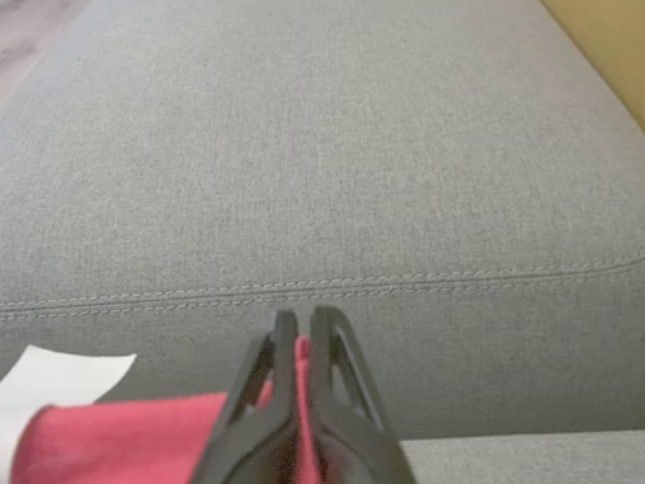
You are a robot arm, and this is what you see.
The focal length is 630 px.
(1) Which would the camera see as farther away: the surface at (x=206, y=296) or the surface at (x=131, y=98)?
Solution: the surface at (x=131, y=98)
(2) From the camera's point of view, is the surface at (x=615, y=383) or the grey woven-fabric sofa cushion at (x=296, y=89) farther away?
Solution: the grey woven-fabric sofa cushion at (x=296, y=89)
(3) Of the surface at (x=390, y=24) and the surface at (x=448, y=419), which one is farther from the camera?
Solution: the surface at (x=390, y=24)
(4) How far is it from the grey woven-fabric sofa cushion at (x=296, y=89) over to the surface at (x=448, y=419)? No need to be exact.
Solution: 262 mm
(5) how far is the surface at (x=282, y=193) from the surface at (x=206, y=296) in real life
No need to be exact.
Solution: 80 mm
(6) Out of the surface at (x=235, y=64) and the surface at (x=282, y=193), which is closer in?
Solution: the surface at (x=282, y=193)
